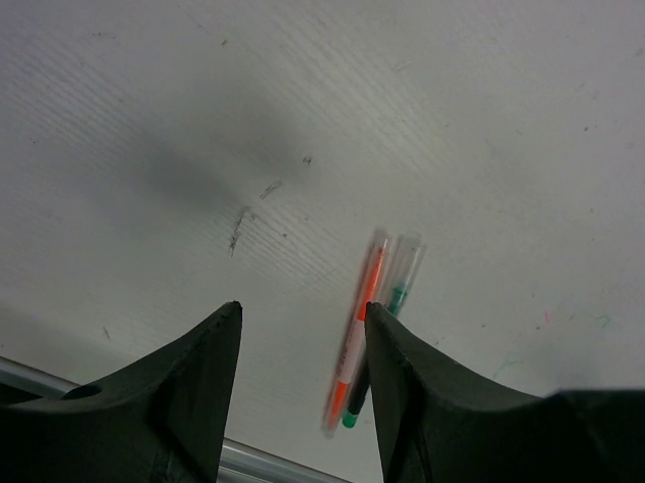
- What's the camera depth reading for point x=131, y=14 in cm?
- It's 15.1cm away.
- Report the depth value at point x=279, y=462. [cm]
- Close to 27.7cm.
- If I'm looking through this camera, how far away is point x=56, y=233 in cm?
- Roughly 17.7cm.
- Given point x=310, y=446 and point x=313, y=225, return the one closer to the camera.
- It looks like point x=313, y=225 is nearer.
- Let me know the depth of point x=180, y=272. [cm]
- Its depth is about 20.0cm.
- I'm wondering how far point x=313, y=225 is from point x=180, y=272. [cm]
- Close to 7.1cm.
- how far point x=279, y=462 from point x=310, y=446
[cm]
- Looks like 2.4cm.
- How far from the camera would you say point x=243, y=282 is in cm?
- Looks like 21.1cm.
